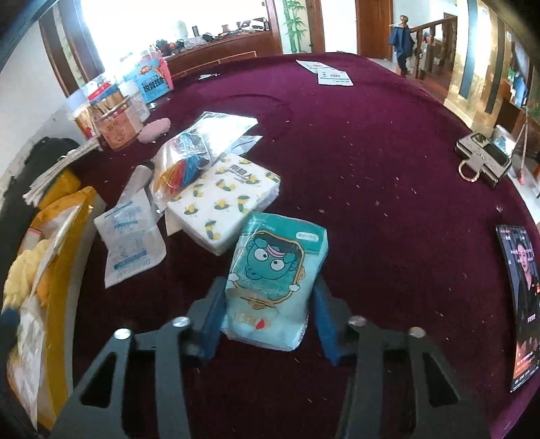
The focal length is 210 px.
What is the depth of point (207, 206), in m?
0.136
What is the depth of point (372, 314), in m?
0.106
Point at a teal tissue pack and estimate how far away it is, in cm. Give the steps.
Pixel: (280, 253)
Edges: (230, 269), (310, 291)
Apparent size = √((310 - 230)² + (291 - 269)²) = 83 px
True size ≈ 4.5 cm
Depth = focal length × true size / apparent size = 210 × 4.5 / 83 = 11.4 cm
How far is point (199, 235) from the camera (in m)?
0.127
